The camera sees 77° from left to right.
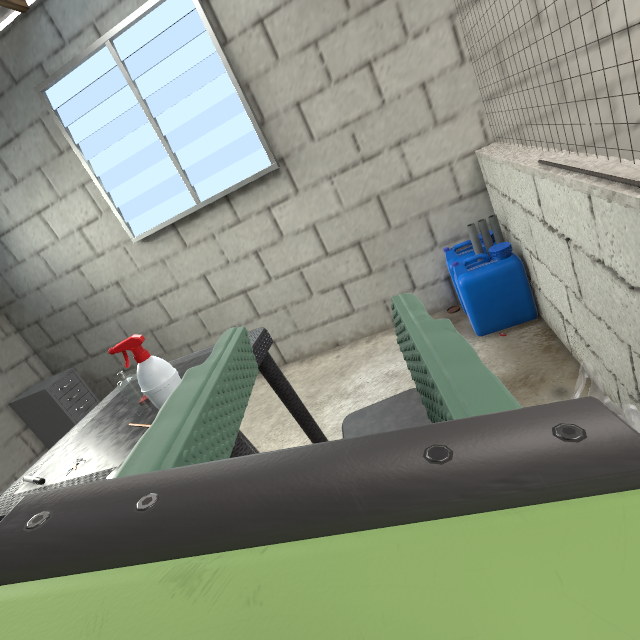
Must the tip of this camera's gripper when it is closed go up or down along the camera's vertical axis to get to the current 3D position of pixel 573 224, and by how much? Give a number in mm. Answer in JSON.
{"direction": "up", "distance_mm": 273}

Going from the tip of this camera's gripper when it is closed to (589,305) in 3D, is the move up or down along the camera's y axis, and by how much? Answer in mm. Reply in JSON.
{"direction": "up", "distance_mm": 51}

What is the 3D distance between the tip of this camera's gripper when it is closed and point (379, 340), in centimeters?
242.1

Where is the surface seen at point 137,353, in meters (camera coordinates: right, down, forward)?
(-0.490, 0.090, 1.077)

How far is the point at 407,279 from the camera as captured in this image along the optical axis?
2.49 m

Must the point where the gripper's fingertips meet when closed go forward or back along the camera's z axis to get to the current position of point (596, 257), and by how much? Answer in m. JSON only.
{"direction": "forward", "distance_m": 0.852}

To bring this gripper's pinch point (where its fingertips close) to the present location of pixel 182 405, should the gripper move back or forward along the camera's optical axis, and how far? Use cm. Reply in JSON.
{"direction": "back", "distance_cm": 6.3}

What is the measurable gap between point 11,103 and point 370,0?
2149mm

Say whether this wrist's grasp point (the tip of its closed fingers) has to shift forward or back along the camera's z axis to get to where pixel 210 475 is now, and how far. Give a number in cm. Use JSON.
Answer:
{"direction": "back", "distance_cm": 11.3}

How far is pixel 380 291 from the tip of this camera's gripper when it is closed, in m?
2.40

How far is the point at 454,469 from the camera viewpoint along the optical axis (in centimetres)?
6.2

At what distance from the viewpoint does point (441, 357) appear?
0.12m

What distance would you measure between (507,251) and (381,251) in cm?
74.1

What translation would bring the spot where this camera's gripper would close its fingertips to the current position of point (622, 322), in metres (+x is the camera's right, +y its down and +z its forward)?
(0.773, 0.000, 0.841)

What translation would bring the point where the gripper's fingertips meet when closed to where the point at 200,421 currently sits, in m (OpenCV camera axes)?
(-0.036, 0.023, -0.068)

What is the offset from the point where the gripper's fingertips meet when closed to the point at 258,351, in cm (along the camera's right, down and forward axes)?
(-21.2, 10.1, 119.0)

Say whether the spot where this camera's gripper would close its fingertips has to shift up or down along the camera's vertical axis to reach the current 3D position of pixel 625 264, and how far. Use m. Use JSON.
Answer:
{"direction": "up", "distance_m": 0.131}

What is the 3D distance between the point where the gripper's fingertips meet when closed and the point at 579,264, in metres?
1.27

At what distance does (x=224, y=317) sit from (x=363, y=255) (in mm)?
1065

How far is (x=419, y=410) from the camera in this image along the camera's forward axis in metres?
1.09
